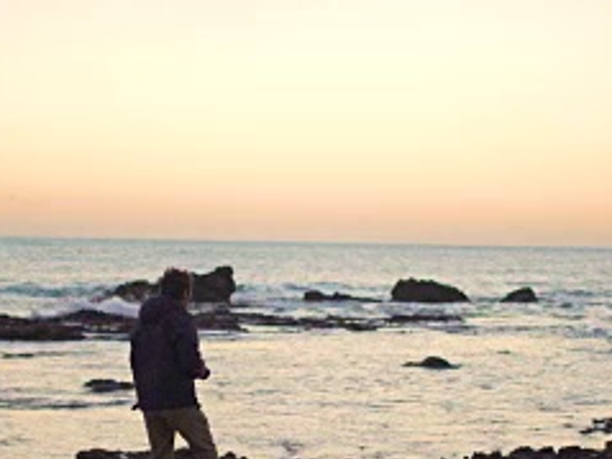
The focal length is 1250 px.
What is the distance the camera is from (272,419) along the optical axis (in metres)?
20.2

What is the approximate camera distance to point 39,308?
59994 mm

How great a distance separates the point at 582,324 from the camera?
52.7 m

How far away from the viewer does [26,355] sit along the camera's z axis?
109 feet

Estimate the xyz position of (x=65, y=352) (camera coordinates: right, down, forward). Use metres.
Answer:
(-6.65, 3.40, 34.47)

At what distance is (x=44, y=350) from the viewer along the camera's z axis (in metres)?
35.2

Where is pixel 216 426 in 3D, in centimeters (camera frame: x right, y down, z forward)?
(-137, 302, 1909)

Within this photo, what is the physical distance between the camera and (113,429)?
744 inches

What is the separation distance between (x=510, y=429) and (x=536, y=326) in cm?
3229

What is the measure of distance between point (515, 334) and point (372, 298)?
3005 cm

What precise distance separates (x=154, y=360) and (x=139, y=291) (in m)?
52.0

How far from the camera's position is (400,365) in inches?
1213

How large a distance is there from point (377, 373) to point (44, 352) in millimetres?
10432

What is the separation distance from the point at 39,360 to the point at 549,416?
15.4m

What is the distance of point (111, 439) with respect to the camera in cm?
1777

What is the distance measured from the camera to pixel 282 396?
23.8 meters

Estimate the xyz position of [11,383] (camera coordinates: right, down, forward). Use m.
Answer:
(-6.14, 3.21, 25.96)
